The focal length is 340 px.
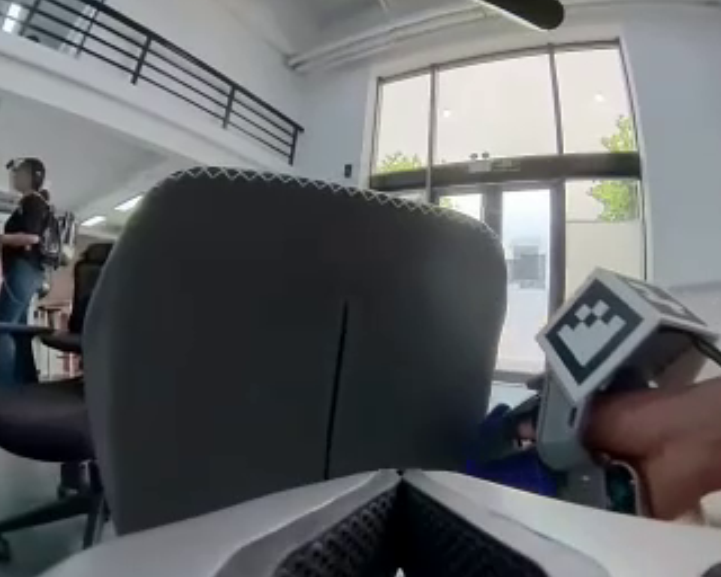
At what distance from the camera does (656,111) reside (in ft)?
9.829

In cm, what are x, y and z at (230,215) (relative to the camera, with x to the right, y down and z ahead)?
(-8.6, -4.9, 22.1)

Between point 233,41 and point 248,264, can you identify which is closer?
point 248,264

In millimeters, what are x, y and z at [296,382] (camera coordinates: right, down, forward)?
(-48, 69, 248)

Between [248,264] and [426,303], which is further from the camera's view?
[426,303]

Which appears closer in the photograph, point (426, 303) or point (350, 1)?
point (426, 303)

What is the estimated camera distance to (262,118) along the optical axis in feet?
16.469

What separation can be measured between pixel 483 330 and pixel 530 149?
15.216ft

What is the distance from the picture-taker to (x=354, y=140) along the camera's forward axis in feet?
16.702

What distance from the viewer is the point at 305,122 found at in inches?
221.44

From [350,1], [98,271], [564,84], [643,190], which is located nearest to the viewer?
[98,271]

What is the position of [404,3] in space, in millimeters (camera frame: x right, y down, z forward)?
(577, -4493, 4482)

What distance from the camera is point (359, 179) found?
16.334ft

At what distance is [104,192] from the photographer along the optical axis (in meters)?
5.215

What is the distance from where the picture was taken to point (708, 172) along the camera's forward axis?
2667 millimetres

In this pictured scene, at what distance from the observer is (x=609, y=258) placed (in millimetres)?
3439

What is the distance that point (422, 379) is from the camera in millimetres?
279

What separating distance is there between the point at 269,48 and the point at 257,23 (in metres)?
0.437

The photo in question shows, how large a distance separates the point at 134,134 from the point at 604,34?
600.1 cm

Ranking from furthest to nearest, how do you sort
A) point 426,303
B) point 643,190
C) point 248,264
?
point 643,190 → point 426,303 → point 248,264

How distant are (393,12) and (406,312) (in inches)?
242.12

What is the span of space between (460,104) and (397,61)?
1.276 meters

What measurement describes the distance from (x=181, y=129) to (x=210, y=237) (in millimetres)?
4436
